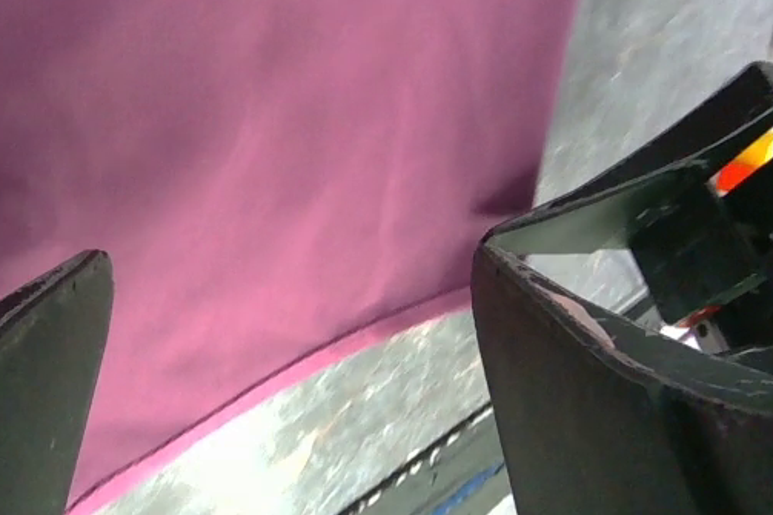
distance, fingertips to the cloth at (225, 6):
6.7 centimetres
